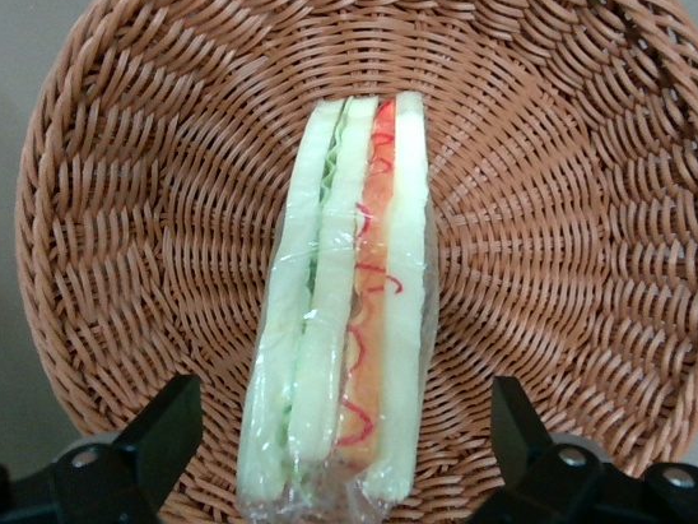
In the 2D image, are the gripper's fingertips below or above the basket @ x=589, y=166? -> The gripper's fingertips appear below the basket @ x=589, y=166 in the 2D image.
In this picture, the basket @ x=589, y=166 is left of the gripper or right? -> The basket @ x=589, y=166? right.
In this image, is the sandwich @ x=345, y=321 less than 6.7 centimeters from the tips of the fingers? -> yes
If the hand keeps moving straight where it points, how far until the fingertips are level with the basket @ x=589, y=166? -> 2.8 inches along the approach axis.
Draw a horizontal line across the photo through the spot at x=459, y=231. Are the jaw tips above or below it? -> In the photo, the jaw tips are below the spot at x=459, y=231.
